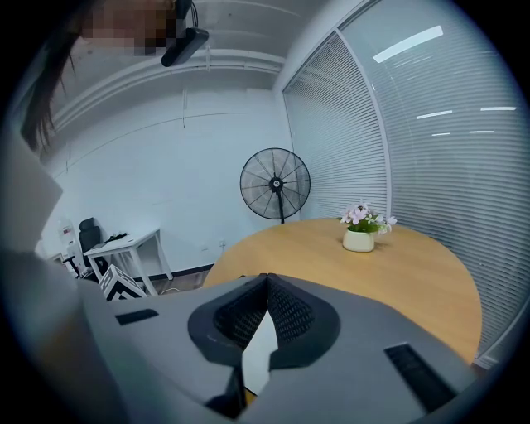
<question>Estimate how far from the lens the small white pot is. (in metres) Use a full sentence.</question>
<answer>The camera's distance to the small white pot comes out to 0.408 m.</answer>
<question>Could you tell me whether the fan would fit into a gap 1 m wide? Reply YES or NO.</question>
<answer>YES</answer>
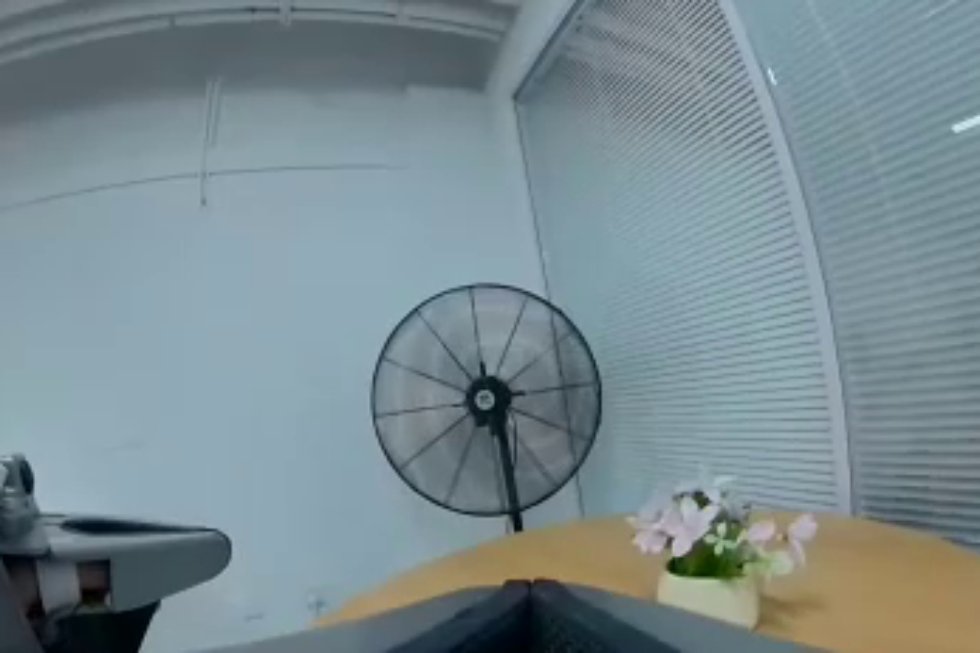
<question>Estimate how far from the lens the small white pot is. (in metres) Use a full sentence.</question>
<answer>The camera's distance to the small white pot comes out to 0.425 m.</answer>
